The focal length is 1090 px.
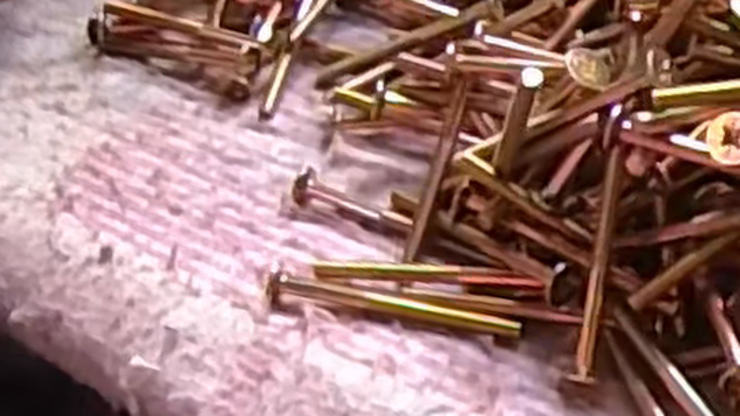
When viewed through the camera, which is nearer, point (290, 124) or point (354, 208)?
point (354, 208)

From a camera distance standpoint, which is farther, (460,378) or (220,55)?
(220,55)

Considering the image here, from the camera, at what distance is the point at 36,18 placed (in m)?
0.413

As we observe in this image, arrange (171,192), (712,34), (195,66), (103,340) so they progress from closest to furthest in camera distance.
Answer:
(712,34), (103,340), (171,192), (195,66)

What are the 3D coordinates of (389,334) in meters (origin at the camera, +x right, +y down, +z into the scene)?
(0.005, 0.034, 0.294)

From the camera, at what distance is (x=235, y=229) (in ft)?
1.086

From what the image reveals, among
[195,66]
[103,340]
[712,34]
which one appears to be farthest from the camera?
[195,66]

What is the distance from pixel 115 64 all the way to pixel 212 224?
9.1cm

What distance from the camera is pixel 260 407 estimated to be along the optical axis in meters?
0.287

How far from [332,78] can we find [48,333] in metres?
0.128

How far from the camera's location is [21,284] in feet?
1.079

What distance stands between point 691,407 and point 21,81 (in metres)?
0.255

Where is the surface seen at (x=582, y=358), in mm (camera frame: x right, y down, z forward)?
(54, 38, 278)

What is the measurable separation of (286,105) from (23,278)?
0.335 feet

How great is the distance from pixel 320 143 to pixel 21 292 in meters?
0.102

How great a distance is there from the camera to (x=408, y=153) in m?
0.345

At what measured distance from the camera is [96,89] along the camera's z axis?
0.382 meters

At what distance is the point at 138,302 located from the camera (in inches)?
12.27

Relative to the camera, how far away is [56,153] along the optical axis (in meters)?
0.360

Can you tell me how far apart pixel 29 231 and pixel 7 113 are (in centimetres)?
5.8

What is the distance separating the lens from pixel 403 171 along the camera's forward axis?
34.0cm

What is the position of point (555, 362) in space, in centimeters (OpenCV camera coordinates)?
(4.8, 4.0, 28.6)

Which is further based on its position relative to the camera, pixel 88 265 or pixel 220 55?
pixel 220 55
